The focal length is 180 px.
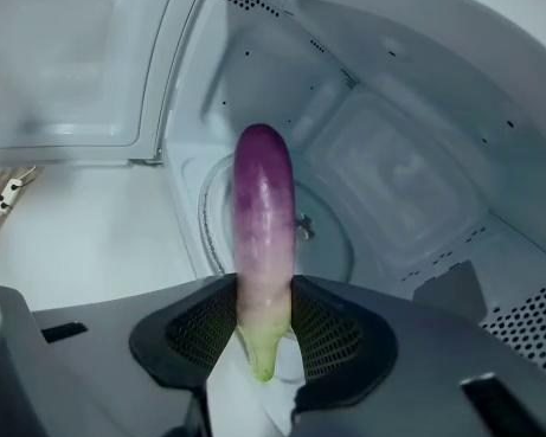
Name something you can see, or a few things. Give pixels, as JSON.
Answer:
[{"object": "purple eggplant", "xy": [263, 238]}, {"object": "round glass turntable", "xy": [323, 238]}]

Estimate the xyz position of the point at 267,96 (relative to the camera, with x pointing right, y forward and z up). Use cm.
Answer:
(-0.7, 20.1, 16.0)

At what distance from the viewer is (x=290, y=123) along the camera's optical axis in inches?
10.56

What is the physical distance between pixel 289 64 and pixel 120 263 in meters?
0.282

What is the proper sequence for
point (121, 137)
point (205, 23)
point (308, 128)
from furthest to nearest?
point (308, 128), point (121, 137), point (205, 23)

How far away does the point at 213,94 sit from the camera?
15.8 centimetres

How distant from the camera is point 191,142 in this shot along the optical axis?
0.194 meters

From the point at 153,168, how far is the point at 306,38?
0.247 m

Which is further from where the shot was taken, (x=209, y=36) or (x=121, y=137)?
(x=121, y=137)

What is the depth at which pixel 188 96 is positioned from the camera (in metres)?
0.143

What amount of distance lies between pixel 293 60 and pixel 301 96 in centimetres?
6.4

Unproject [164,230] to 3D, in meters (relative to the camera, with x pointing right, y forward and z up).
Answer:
(-0.113, 0.171, -0.015)

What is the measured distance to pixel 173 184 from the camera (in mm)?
167

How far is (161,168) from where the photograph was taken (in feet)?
0.662

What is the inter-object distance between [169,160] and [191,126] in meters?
0.047

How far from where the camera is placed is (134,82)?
4.31 inches

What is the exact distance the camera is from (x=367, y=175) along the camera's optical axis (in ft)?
0.838
